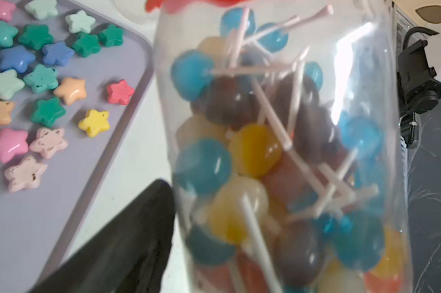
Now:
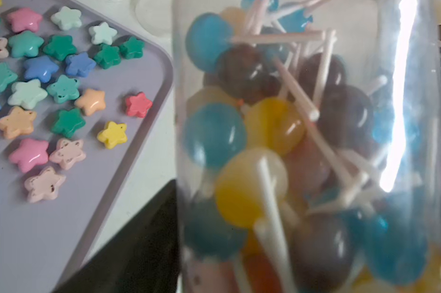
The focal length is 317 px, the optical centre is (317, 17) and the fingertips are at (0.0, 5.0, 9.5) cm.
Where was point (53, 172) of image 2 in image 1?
[34, 161]
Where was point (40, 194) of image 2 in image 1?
[21, 183]
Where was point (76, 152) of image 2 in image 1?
[57, 141]
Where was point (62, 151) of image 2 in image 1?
[43, 140]
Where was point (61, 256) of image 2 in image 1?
[45, 245]
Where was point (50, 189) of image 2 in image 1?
[31, 178]
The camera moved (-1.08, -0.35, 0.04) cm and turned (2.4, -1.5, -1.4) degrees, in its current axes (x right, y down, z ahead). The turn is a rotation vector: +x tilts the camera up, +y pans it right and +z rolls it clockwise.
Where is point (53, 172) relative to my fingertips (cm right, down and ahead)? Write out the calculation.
Match in image 1: (34, 161)
Lens distortion: small
Corrected for the turn = (34, 161) rotated by (-2.4, 1.5, 1.4) degrees = (40, 167)
Parallax in x = 40 - 53 = -13 px
Pixels from centre = 40 - 317 = -277 px
Depth = (focal length · move right - pixels from centre · move ahead) / parallax = (317 · (-1.08) - (-277) · 0.04) / (-13) = (-342.36 - (-11.08)) / (-13) = -331.28 / (-13) = 25.5 cm
Right of the camera ≈ -21.4 cm
Down from the camera ≈ 11.8 cm
From the fingertips = (right, down, depth) - fingertips = (-21.4, 11.8, 25.5) - (0.0, 5.0, 9.5) = (-21.4, 6.8, 16.0) cm
Would closing now pinch that exact spot? no
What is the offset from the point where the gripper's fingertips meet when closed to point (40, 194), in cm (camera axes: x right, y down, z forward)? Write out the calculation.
Match in image 1: (21, 183)
Lens distortion: small
Corrected for the turn = (21, 183) rotated by (-2.4, 1.5, 1.4) degrees = (26, 189)
Parallax in x = 26 - 40 = -14 px
Pixels from centre = 26 - 317 = -291 px
Depth = (focal length · move right - pixels from centre · move ahead) / parallax = (317 · (-1.08) - (-291) · 0.04) / (-14) = (-342.36 - (-11.64)) / (-14) = -330.72 / (-14) = 23.6 cm
Right of the camera ≈ -20.8 cm
Down from the camera ≈ 12.4 cm
From the fingertips = (right, down, depth) - fingertips = (-20.8, 12.4, 23.6) - (0.0, 5.0, 9.5) = (-20.8, 7.4, 14.1) cm
Would closing now pinch that exact spot? no
